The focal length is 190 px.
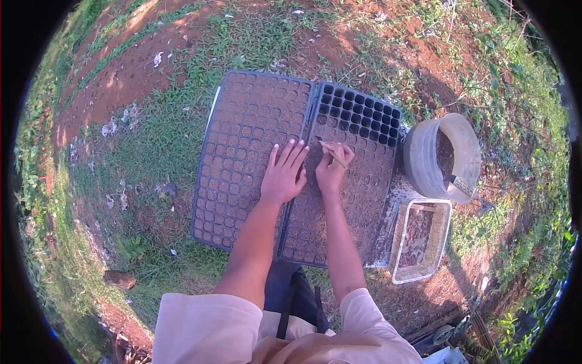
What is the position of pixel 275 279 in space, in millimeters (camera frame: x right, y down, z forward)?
(-79, 344, 596)

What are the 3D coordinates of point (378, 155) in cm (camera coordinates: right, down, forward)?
(22.9, -7.9, 49.5)

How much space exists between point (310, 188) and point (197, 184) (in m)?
0.316

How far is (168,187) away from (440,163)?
1.697 metres

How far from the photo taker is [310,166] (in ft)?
1.602

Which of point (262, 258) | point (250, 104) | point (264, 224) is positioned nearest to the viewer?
point (262, 258)

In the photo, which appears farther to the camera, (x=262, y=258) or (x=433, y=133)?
(x=433, y=133)

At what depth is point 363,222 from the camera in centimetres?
50.4

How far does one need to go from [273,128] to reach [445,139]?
588 mm

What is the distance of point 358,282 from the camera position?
1.088 ft

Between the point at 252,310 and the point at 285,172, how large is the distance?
1.086 ft

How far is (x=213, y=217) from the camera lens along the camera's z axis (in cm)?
48.1

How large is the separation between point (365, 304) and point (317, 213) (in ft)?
0.892

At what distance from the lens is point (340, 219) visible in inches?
16.61

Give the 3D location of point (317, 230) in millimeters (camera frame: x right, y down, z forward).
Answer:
(52, 131, 498)

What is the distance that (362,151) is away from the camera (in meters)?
0.491

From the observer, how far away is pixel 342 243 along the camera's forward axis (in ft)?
1.281

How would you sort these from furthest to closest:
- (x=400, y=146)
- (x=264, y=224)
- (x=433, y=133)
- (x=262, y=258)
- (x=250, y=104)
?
(x=400, y=146) → (x=250, y=104) → (x=433, y=133) → (x=264, y=224) → (x=262, y=258)

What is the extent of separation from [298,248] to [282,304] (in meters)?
0.207

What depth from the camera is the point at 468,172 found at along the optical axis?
1.338 feet

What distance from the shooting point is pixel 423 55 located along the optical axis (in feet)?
3.743

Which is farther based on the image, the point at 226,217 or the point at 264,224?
the point at 226,217
